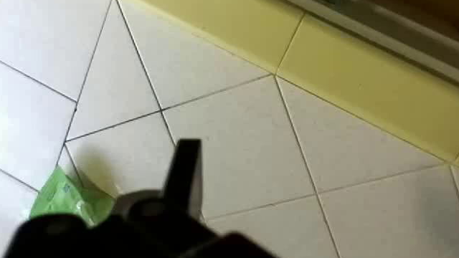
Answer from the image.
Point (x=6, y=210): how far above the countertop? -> It's 0.0 cm up.
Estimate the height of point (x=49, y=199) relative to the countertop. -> It's 1.9 cm up.
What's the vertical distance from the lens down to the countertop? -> It's 40.5 cm up.
